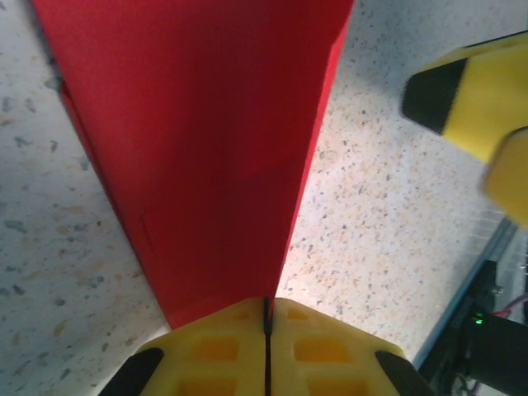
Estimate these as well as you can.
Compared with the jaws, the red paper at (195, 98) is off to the left.
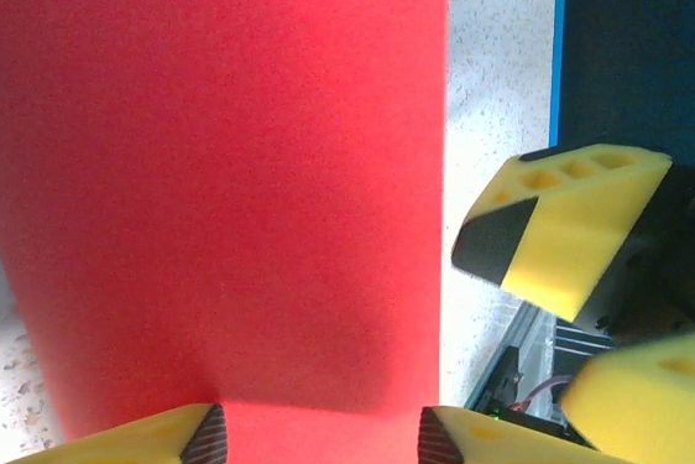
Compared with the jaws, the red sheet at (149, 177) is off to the left.
